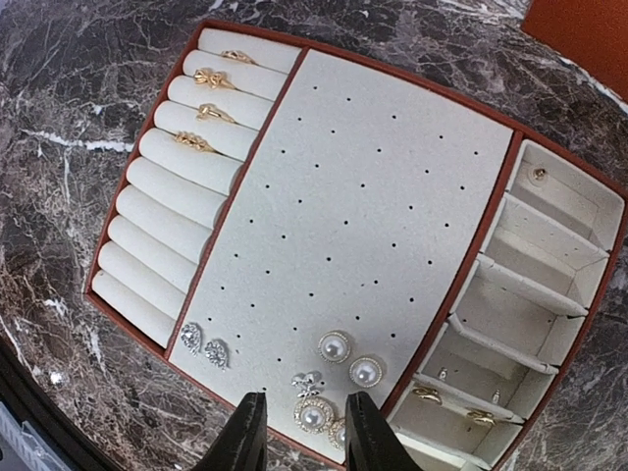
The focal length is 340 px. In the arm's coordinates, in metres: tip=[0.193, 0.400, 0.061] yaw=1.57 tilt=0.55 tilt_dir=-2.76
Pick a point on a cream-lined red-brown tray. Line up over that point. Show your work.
Cream-lined red-brown tray: at (360, 201)
Going straight down, the gripper lands at: (321, 378)
Offset right in the picture ≈ 0.015 m
Offset up in the picture ≈ 0.065 m
Picture right, in the arm's axes = (cos(yaw), sin(yaw)) = (cos(1.57), sin(1.57)) = (0.001, 1.000)
Picture up, in the arm's axes = (-sin(yaw), cos(yaw)) = (-1.000, 0.001)
Move = offset right * picture right + offset up * picture up = 0.015 * (0.001, 1.000) + 0.065 * (-1.000, 0.001) = (-0.065, 0.015) m
Goal = tip + move = (0.193, 0.400) + (-0.065, 0.015) = (0.128, 0.415) m
Distance to move = sqrt((-0.065)^2 + 0.015^2) = 0.067 m
Lined up before moving (within 0.02 m)? 0.067 >= 0.02, so no
